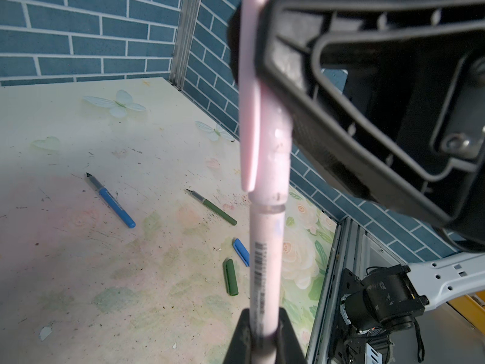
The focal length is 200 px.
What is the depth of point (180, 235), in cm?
36.4
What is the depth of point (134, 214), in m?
0.35
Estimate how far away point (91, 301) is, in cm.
25.7
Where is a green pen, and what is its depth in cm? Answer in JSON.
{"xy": [195, 195], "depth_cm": 42.7}
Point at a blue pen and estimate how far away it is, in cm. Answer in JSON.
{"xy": [101, 188], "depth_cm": 33.7}
